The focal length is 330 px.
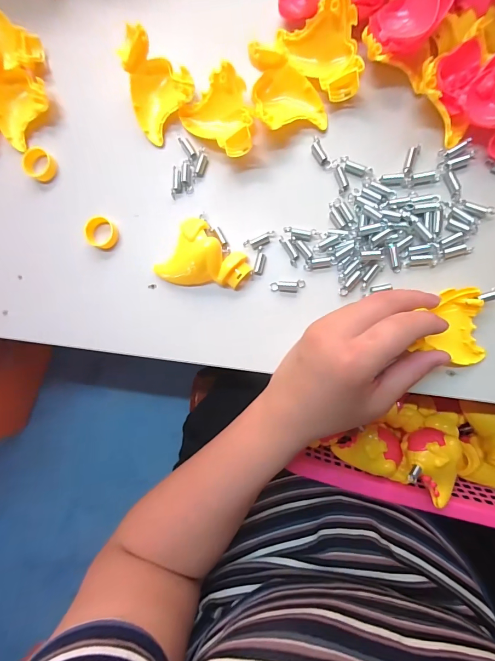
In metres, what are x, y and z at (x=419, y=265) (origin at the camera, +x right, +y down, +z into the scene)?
(0.135, -0.052, 0.259)

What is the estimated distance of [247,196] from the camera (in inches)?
10.95

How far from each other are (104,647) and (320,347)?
0.233 metres

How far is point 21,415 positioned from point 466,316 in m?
1.205

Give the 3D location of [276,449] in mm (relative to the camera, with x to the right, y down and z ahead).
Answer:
(21, 88, 243)

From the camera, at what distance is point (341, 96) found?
0.255 metres

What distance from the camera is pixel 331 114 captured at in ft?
0.878

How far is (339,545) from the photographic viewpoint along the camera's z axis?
1.017ft

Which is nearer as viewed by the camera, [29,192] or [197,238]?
[197,238]

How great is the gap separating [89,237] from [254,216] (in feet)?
0.471

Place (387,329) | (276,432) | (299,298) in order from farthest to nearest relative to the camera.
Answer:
1. (299,298)
2. (276,432)
3. (387,329)

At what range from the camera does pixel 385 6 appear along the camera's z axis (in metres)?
0.240

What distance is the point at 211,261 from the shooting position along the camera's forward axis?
0.847ft

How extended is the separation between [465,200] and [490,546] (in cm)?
39.5

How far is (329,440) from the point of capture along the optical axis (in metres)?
0.352

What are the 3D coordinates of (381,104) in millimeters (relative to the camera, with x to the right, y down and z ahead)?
(107, -181, 264)

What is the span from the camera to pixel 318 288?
0.882ft

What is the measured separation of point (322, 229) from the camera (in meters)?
0.267

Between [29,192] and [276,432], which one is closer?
[276,432]

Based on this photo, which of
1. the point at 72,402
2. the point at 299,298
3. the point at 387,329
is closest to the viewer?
the point at 387,329

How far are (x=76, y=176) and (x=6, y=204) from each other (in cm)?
6.8

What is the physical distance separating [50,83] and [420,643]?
0.511 metres

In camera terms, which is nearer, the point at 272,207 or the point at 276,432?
the point at 276,432
